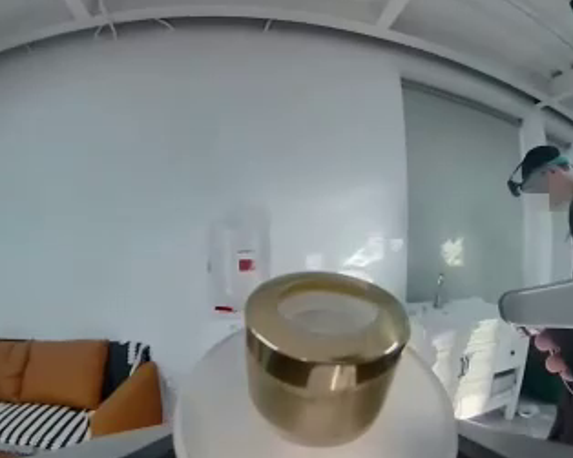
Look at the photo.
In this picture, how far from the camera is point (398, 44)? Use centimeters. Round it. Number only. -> 196
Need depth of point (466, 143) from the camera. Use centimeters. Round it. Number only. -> 203
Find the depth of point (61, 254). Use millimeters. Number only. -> 1442
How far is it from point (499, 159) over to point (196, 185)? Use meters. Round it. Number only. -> 2.48
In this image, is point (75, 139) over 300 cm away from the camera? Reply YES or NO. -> NO.
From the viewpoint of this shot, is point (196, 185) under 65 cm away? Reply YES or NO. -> NO.
